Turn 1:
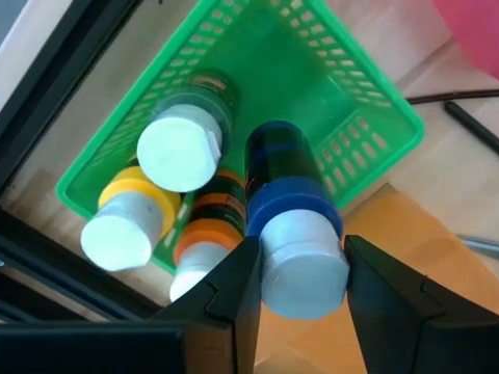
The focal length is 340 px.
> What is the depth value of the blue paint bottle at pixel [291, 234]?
Roughly 96mm from the viewpoint.
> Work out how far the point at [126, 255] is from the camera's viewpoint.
That's 133mm.
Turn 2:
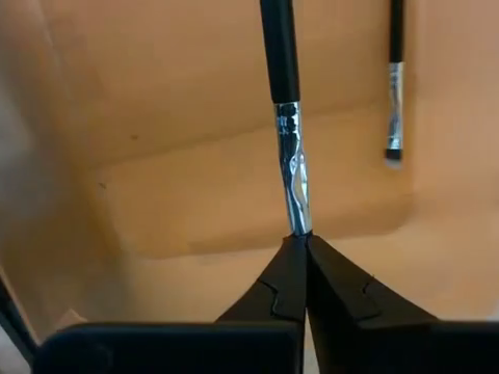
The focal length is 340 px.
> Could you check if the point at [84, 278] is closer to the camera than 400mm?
yep
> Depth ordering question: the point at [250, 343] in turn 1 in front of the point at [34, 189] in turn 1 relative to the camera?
yep
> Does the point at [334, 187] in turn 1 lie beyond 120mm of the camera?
yep
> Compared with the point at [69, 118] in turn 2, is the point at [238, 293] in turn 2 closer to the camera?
nope
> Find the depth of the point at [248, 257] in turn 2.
Roughly 200mm.
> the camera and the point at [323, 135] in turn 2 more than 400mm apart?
nope
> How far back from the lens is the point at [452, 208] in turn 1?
The camera is 236mm from the point at [452, 208] in turn 1.
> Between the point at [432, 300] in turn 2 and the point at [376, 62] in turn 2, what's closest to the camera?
The point at [376, 62] in turn 2, I think.
